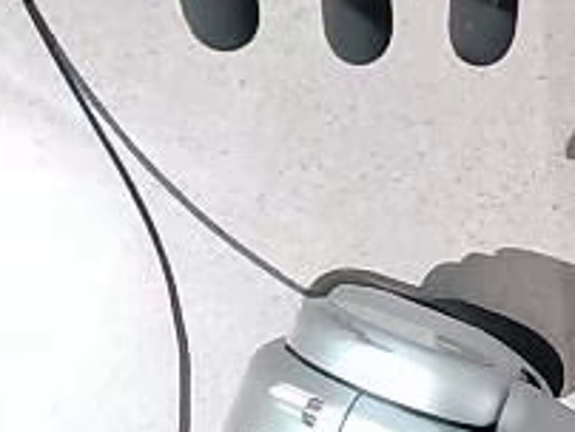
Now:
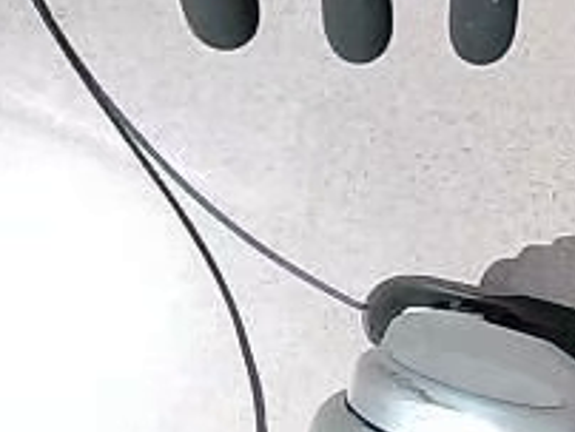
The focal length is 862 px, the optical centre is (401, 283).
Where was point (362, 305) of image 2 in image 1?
[305, 291]
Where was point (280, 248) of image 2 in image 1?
[229, 228]
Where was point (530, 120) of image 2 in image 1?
[485, 132]
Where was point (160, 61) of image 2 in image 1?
[127, 33]
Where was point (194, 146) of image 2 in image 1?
[152, 121]
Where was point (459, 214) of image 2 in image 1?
[408, 215]
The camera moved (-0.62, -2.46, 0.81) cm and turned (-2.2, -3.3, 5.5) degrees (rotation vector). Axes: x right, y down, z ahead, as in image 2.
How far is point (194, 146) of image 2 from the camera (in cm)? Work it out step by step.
Same point in image 1: (152, 121)
Lens distortion: small
Without the rotation = (152, 121) rotated by (2.2, 3.3, -5.5) degrees = (188, 111)
Disparity in y = 111 − 146 = -35 px
Pixels from centre = 111 − 283 = -172 px
Depth = (focal length × move down − pixels from centre × move ahead) ÷ disparity = (862 × (-2.46) − (-172) × 0.81) ÷ (-35) = (-2120.52 − (-139.32)) ÷ (-35) = -1981.2 ÷ (-35) = 56.6 cm
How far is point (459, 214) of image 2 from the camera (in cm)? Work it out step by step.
Same point in image 1: (408, 215)
Lens distortion: small
Without the rotation = (408, 215) rotated by (2.2, 3.3, -5.5) degrees = (450, 179)
Disparity in y = 179 − 214 = -35 px
Pixels from centre = 179 − 283 = -104 px
Depth = (focal length × move down − pixels from centre × move ahead) ÷ disparity = (862 × (-2.46) − (-104) × 0.81) ÷ (-35) = (-2120.52 − (-84.24)) ÷ (-35) = -2036.28 ÷ (-35) = 58.2 cm
